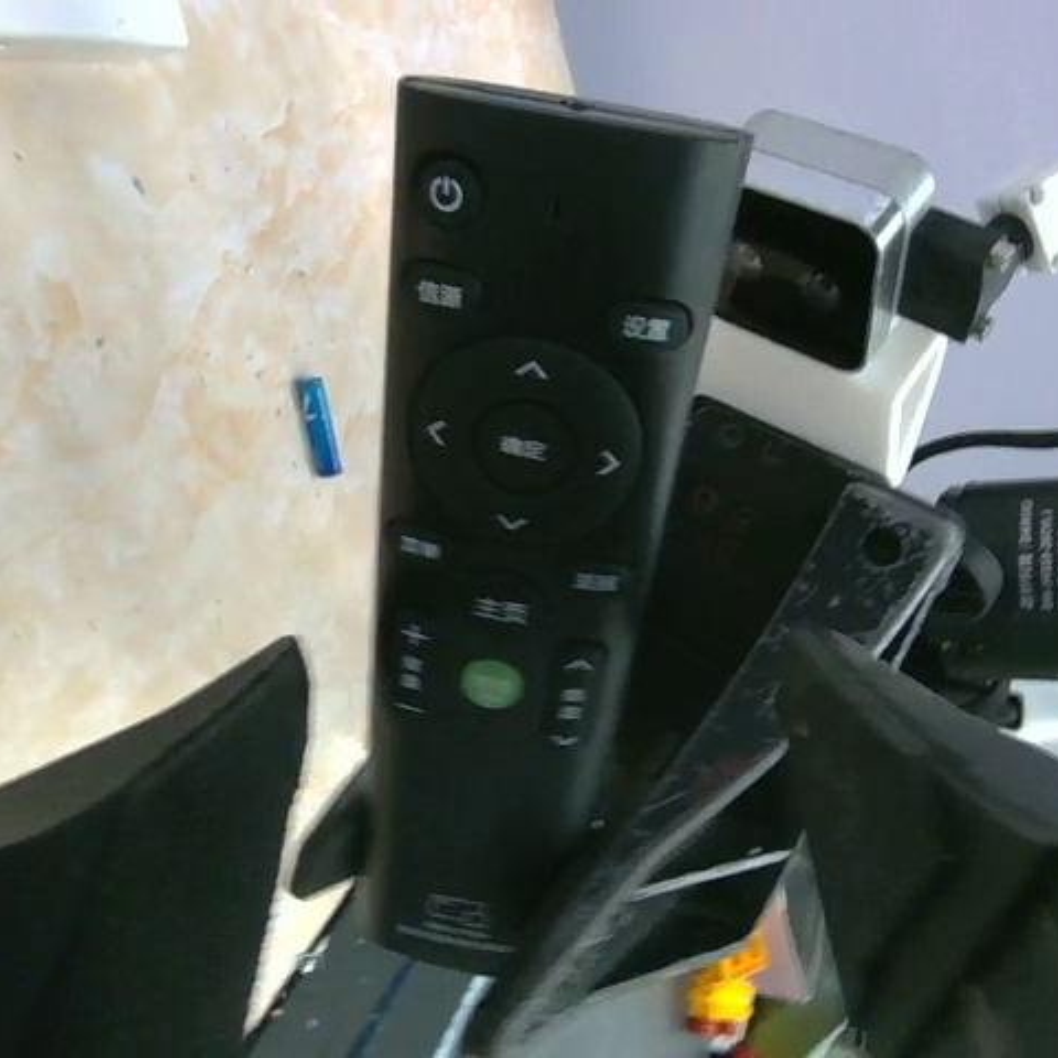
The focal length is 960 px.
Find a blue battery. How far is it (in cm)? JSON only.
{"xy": [316, 424], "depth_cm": 40.9}
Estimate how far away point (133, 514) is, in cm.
33.4
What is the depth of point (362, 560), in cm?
44.5
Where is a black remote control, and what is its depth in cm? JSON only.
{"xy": [523, 508], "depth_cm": 12.7}
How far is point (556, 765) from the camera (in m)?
0.15
